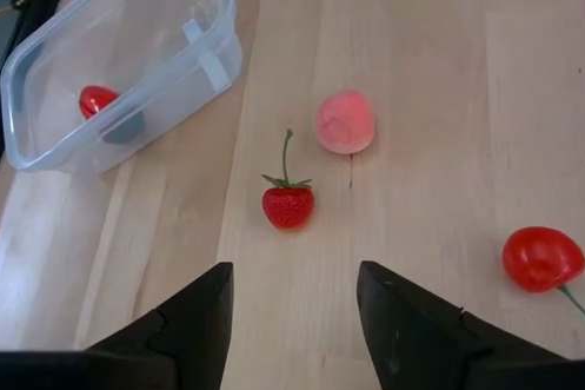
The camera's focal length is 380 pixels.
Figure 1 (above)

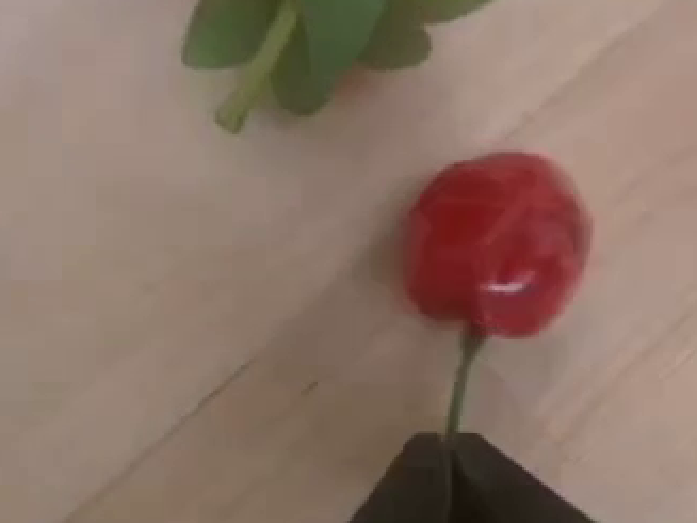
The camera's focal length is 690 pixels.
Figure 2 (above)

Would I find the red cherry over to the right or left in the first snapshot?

Left

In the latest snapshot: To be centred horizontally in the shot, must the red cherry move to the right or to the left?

Left

